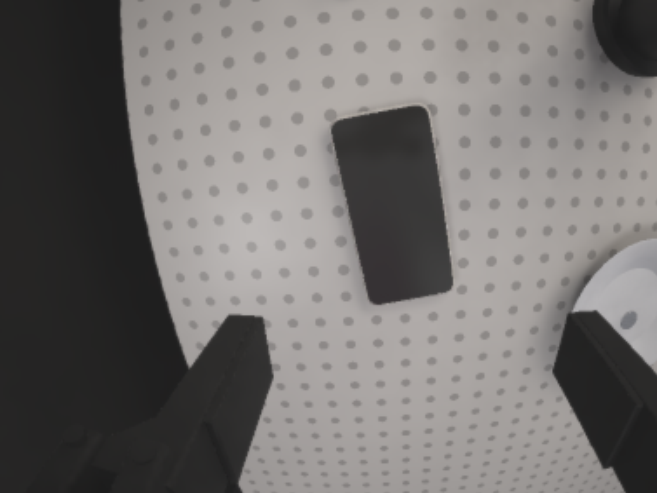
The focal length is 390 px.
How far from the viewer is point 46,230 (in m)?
0.50

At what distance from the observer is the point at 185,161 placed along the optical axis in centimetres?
30.0

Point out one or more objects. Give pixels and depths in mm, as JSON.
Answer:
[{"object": "plate", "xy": [643, 291], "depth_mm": 295}, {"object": "phone", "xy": [394, 202], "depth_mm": 288}]

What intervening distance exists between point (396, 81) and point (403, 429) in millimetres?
338

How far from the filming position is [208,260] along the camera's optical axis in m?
0.33

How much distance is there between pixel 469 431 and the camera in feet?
1.24

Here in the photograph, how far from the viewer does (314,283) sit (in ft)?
1.07

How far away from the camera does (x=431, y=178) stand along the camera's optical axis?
278 mm

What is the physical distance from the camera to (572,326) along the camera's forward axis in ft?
0.27

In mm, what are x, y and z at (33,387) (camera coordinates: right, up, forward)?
(-433, -197, 432)

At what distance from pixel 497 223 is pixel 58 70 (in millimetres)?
678

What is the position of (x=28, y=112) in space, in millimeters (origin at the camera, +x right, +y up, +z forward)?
(-454, 199, 446)

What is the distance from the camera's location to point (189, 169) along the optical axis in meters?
0.30
